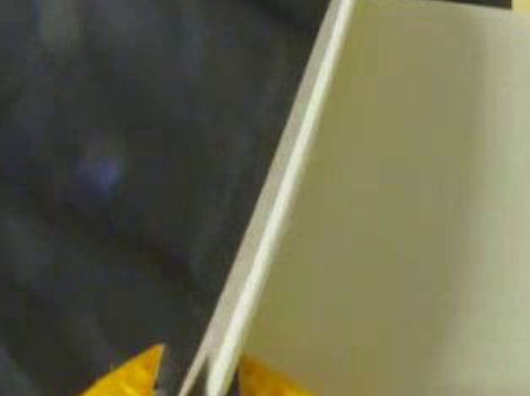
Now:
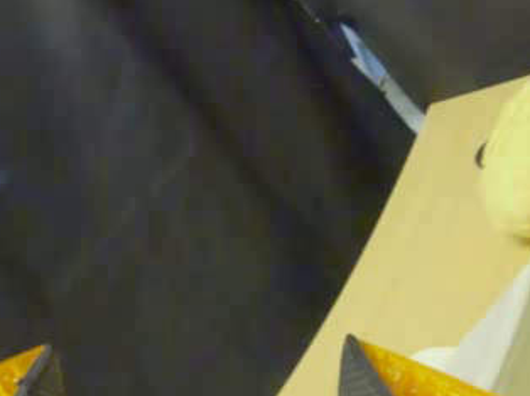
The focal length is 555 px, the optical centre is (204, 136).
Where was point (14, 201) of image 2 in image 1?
[127, 176]
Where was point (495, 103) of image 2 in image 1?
out of view
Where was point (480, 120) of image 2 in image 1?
out of view
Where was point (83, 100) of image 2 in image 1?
[157, 48]
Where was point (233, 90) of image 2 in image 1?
out of view
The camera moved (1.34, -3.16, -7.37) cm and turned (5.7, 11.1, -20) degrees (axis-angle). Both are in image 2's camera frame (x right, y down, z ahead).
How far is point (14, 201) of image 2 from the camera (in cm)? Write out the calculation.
In image 1: (127, 176)
Lens distortion: too large to triangulate
Depth: about 57.8 cm
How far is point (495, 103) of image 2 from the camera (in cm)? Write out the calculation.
In image 1: out of view, so can't triangulate
Depth: about 67.9 cm
